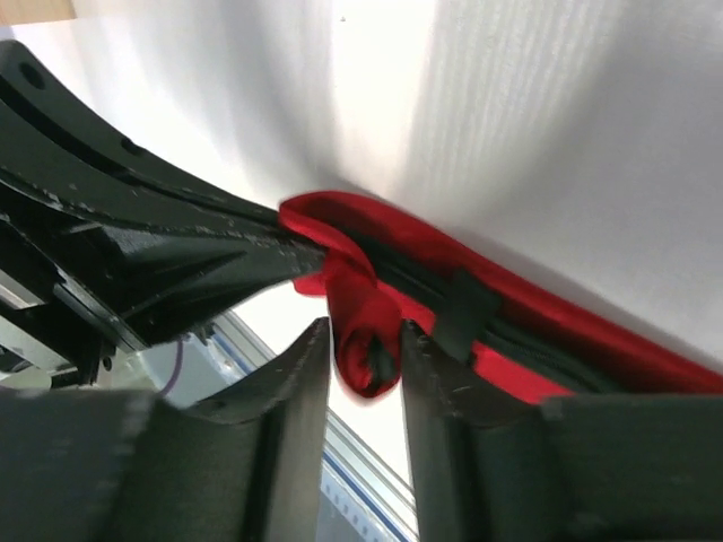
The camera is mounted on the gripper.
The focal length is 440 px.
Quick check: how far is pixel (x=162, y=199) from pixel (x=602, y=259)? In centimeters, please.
About 14.0 cm
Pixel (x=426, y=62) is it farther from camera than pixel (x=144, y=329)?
No
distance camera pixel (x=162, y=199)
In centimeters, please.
About 14.6 cm
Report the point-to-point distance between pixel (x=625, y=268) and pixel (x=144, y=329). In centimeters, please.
About 16.5 cm
